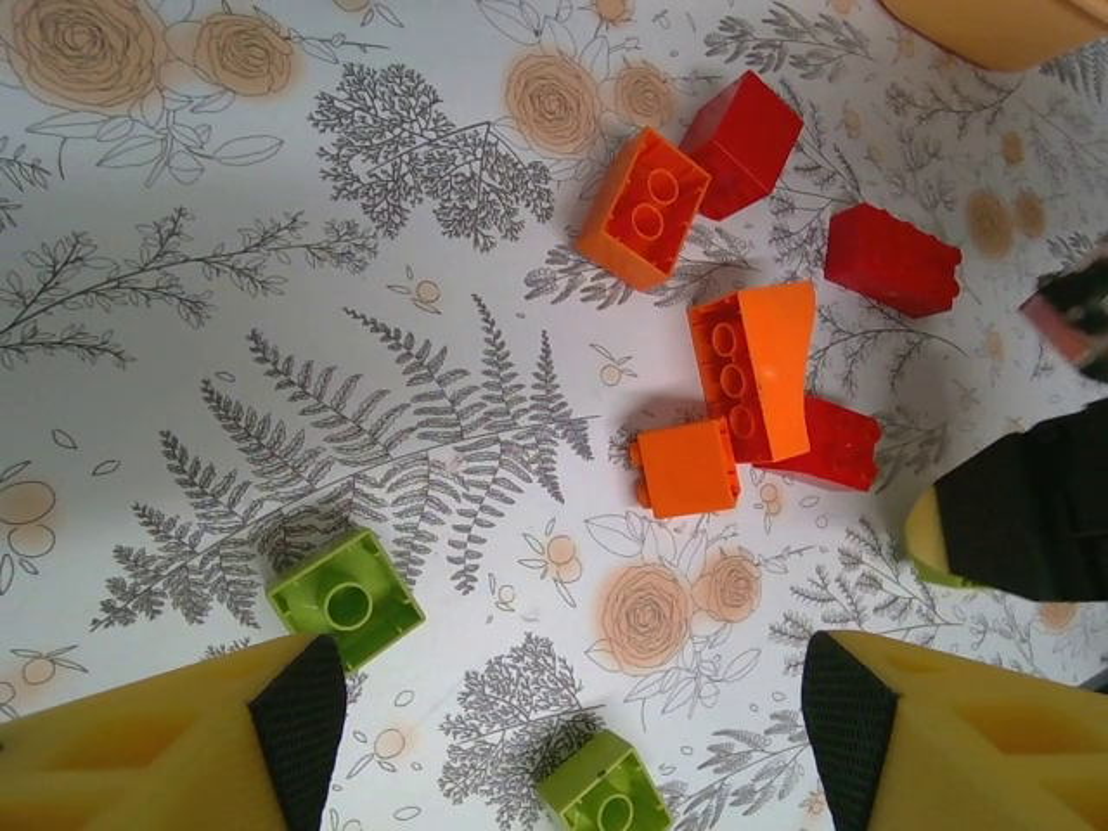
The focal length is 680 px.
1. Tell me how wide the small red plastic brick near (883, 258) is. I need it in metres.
Roughly 0.036 m
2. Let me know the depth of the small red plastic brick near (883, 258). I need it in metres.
Roughly 0.295 m
